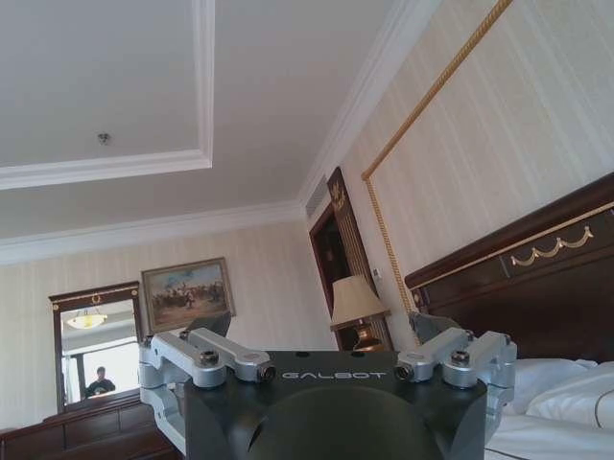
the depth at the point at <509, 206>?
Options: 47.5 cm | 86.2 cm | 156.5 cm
156.5 cm
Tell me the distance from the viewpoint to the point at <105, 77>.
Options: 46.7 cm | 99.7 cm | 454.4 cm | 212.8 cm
212.8 cm
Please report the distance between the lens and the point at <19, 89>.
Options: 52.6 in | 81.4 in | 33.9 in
81.4 in
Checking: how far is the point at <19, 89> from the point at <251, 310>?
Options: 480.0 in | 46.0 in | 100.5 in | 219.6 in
100.5 in
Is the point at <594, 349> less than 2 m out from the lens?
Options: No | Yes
Yes
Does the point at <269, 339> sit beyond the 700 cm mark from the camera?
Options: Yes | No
No
